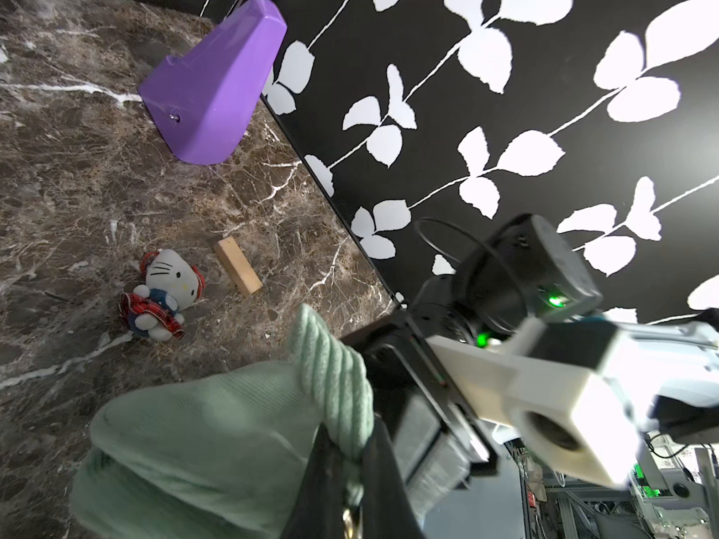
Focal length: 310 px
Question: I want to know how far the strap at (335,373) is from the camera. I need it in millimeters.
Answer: Roughly 84 mm.

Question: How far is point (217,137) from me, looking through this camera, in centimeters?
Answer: About 39.9 cm from the camera.

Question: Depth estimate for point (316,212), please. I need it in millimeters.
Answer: It's roughly 600 mm from the lens.

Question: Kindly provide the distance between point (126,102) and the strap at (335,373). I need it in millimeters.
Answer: Around 461 mm, point to point.

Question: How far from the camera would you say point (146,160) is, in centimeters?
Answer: The depth is 36.3 cm.

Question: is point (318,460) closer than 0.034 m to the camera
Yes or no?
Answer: No

